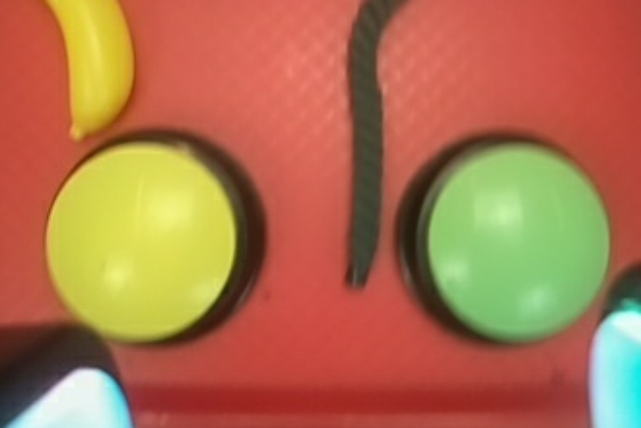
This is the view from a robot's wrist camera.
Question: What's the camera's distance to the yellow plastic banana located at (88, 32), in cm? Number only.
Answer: 25.4

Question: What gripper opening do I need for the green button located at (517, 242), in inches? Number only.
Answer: 2.8

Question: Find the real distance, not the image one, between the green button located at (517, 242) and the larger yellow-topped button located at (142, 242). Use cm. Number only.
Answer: 13.9

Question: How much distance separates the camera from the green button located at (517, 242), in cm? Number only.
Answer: 24.0

